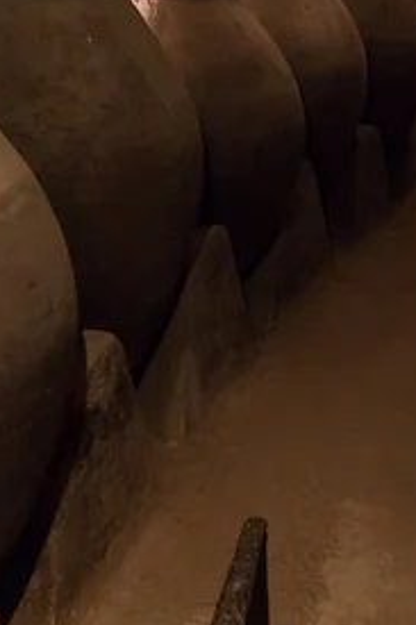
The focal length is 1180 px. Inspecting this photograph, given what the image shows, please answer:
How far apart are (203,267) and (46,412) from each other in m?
1.31

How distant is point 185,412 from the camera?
3.10 meters

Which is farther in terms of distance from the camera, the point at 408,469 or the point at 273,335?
the point at 273,335

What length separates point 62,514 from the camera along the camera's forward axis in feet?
7.70

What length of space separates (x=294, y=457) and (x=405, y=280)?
1382 mm

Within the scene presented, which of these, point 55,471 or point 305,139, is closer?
point 55,471

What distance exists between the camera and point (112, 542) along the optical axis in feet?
8.37

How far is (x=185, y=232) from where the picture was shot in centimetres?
294

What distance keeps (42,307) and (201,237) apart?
4.49ft

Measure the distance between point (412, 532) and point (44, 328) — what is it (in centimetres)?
116

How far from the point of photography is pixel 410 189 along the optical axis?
543 centimetres

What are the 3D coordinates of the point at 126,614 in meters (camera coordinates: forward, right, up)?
(2.43, -0.16, -0.60)

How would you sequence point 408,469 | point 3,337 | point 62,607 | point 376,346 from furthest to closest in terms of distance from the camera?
point 376,346, point 408,469, point 62,607, point 3,337

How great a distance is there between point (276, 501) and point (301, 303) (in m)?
1.27

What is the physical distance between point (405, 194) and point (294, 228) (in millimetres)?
1477

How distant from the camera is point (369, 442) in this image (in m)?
3.11

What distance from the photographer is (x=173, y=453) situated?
3012mm

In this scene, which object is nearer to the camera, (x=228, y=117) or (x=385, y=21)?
(x=228, y=117)

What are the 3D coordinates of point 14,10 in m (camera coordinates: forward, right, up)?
(2.55, -0.43, 0.67)

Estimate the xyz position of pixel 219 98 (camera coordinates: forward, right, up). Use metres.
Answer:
(3.28, 0.03, 0.60)

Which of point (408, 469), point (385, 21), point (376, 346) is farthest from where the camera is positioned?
point (385, 21)

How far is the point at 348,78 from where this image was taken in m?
4.20

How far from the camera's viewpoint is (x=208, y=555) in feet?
8.59
